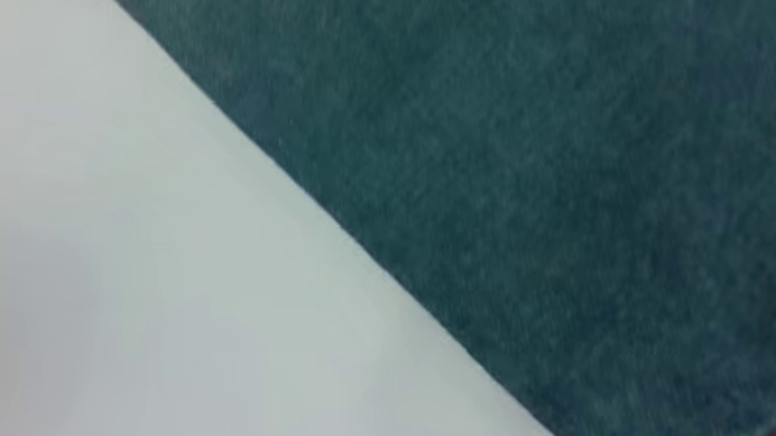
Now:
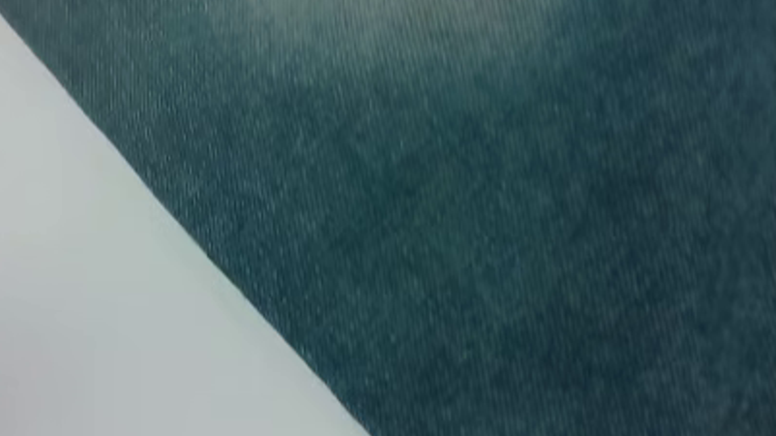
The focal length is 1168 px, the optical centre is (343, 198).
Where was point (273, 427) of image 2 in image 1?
[308, 283]
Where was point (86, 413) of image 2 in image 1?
[137, 285]
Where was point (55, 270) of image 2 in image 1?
[103, 157]
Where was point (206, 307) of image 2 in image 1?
[242, 179]
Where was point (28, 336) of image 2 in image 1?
[81, 219]
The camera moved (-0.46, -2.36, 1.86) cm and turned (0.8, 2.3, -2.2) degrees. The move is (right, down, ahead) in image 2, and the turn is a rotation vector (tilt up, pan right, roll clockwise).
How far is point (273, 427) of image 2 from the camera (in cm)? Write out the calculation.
Match in image 1: (308, 283)
Lens distortion: small
With the camera's turn undone = (308, 283) rotated by (-0.8, -2.3, 2.2) degrees = (257, 297)
Shift in y = 297 − 427 = -130 px
Pixels from centre = 297 − 198 = 99 px
Depth = (focal length × move down − pixels from centre × move ahead) / shift = (1168 × (-2.36) − 99 × 1.86) / (-130) = (-2756.48 − 184.14) / (-130) = -2940.62 / (-130) = 22.6 cm
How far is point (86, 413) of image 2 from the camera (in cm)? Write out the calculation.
Match in image 1: (137, 285)
Lens distortion: small
With the camera's turn undone = (137, 285) rotated by (-0.8, -2.3, 2.2) degrees = (84, 293)
Shift in y = 293 − 413 = -120 px
Pixels from centre = 293 − 198 = 95 px
Depth = (focal length × move down − pixels from centre × move ahead) / shift = (1168 × (-2.36) − 95 × 1.86) / (-120) = (-2756.48 − 176.7) / (-120) = -2933.18 / (-120) = 24.4 cm
